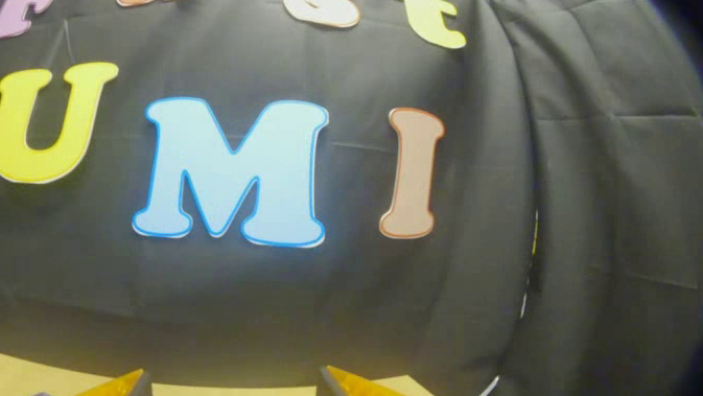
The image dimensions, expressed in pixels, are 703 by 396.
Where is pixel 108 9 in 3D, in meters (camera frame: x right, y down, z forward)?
(-0.500, -0.533, 0.512)

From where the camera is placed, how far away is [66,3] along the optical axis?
460 millimetres

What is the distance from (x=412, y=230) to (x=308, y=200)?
24.6cm

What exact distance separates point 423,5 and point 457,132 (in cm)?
43.1

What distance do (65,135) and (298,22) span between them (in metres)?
0.573

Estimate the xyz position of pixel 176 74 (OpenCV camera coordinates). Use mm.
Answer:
(-324, -290, 558)

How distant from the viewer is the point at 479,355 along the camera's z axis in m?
0.737

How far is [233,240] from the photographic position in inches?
22.06

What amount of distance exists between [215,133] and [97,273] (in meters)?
0.374

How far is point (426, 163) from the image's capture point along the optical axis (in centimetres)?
73.3

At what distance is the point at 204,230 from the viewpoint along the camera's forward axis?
54.2 centimetres

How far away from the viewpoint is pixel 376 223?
68.2 centimetres

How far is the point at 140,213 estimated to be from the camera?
50.0 cm

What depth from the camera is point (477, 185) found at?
2.562 feet

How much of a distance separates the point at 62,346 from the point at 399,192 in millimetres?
787

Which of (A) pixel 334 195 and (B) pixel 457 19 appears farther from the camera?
(B) pixel 457 19

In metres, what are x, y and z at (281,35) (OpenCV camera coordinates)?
(-0.120, -0.406, 0.646)

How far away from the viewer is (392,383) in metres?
0.669

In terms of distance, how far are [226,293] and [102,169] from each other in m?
0.354

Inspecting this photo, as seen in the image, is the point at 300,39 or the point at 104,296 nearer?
the point at 104,296
